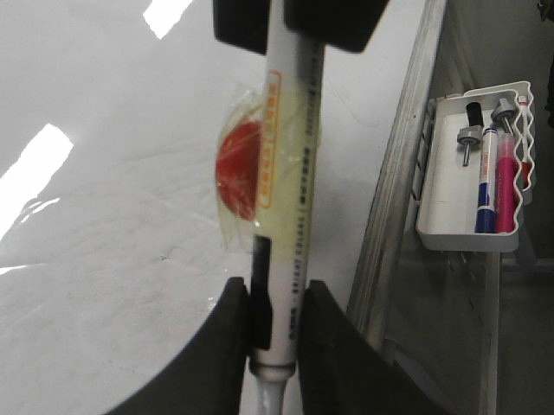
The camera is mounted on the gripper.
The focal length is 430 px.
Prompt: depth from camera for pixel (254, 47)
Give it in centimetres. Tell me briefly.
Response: The distance from the camera to pixel (254, 47) is 12.9 cm.

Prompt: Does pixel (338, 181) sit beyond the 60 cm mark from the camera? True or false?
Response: False

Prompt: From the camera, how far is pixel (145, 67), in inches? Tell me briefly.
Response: From the viewpoint of this photo, pixel (145, 67) is 10.3 in away.

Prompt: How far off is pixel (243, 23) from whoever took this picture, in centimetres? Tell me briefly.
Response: Relative to the camera, pixel (243, 23) sits at a depth of 12.4 cm.

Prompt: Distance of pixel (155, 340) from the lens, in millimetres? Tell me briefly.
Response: In this image, the depth of pixel (155, 340) is roughly 187 mm.

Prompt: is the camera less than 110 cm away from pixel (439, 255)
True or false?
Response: True

